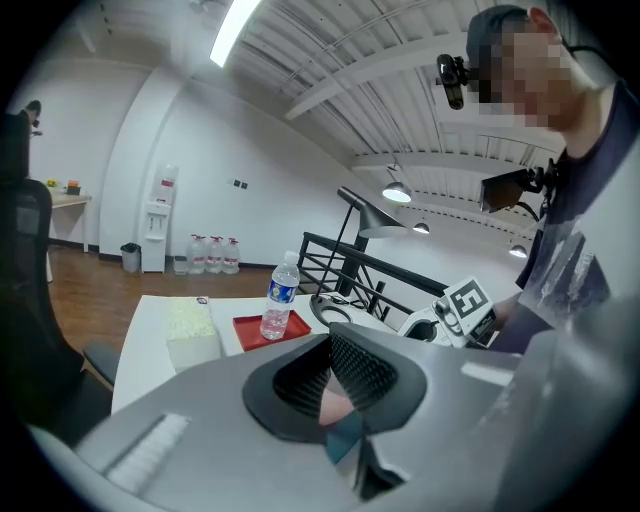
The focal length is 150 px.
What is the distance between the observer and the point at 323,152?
2.733m

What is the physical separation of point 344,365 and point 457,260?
487.9 cm

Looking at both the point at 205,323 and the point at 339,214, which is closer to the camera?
the point at 205,323

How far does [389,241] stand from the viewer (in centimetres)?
478.8

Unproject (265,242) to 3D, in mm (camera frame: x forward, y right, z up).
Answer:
(2627, -1065, 185)

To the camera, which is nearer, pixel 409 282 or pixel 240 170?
pixel 409 282

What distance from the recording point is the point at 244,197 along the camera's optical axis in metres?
2.168

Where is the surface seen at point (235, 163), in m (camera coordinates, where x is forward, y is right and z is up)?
(1.899, -1.343, 1.350)

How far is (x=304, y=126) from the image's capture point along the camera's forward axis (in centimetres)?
229.6

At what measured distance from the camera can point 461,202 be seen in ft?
9.734

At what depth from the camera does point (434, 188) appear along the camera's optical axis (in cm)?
319.0

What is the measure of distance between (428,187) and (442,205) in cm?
61.2

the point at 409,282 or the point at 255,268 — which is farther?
the point at 255,268

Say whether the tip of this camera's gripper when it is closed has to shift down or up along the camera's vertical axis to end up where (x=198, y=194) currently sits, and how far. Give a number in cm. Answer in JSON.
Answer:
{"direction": "up", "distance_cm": 87.8}

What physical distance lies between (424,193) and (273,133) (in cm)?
401.6

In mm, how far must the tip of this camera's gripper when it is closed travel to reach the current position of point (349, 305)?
626

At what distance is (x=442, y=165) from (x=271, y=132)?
9.352 ft

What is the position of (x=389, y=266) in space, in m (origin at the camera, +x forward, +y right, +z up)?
(0.976, 0.440, -0.093)

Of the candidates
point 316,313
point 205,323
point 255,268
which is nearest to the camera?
point 205,323

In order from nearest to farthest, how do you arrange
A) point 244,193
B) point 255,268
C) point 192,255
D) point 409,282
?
point 409,282 < point 192,255 < point 244,193 < point 255,268

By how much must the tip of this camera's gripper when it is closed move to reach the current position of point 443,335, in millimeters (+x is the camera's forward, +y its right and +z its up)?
(92, 197, -90)

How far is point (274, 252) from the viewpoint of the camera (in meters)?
2.804

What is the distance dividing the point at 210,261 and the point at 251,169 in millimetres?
1544

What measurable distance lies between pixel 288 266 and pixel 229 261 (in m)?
2.248

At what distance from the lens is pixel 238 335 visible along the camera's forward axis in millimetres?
308

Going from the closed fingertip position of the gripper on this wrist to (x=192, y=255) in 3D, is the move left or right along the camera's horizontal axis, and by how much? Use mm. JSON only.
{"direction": "left", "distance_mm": 1778}

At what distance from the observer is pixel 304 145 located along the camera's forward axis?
2460mm
